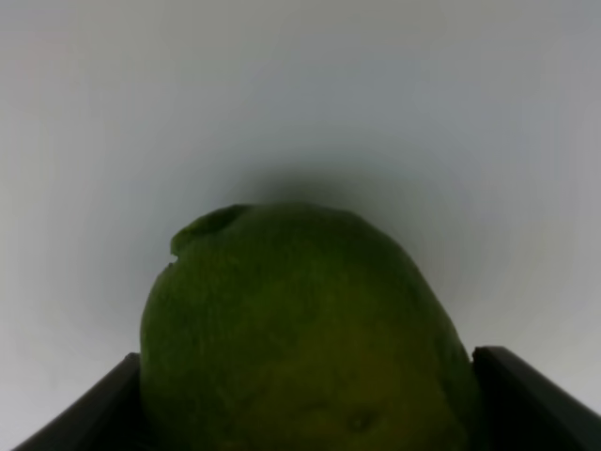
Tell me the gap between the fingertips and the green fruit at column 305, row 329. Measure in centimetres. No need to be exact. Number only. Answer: 4
